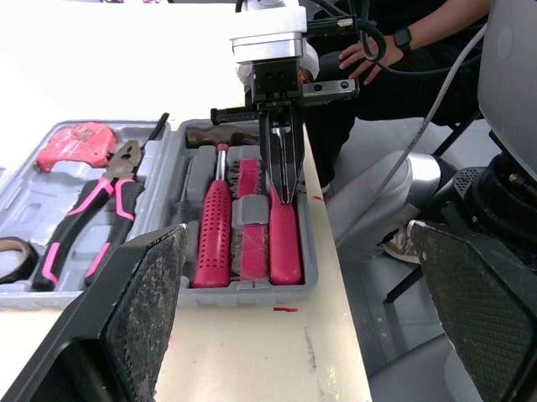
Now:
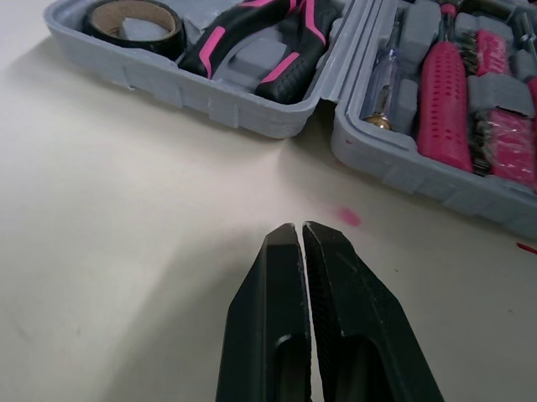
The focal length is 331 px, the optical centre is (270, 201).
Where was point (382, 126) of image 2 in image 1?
hidden
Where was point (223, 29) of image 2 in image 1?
[58, 243]
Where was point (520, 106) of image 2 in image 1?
[259, 217]
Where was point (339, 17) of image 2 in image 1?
[142, 191]
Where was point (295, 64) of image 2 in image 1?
[107, 252]
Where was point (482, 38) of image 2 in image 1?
[241, 166]
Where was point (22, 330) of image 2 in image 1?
out of view
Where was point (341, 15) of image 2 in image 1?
[143, 189]
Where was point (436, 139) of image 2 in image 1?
[201, 269]
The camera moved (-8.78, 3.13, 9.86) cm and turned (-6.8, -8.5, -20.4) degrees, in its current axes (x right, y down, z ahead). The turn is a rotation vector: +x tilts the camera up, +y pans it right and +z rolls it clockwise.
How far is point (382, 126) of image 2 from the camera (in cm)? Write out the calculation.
Match in image 1: hidden, so can't triangulate
Depth ≈ 13.0 cm
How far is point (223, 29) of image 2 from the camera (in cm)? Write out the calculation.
Match in image 1: (58, 243)
Lens distortion: small
Corrected for the turn = (58, 243) rotated by (6.8, 8.5, 20.4) degrees = (126, 140)
Disparity in y = 140 − 29 = 111 px
Pixels from centre = 140 − 201 = -61 px
Depth = (focal length × move down − pixels from centre × move ahead) ÷ disparity = (331 × 3.13 − (-61) × 9.86) ÷ 111 = (1036.03 − (-601.46)) ÷ 111 = 1637.49 ÷ 111 = 14.8 cm
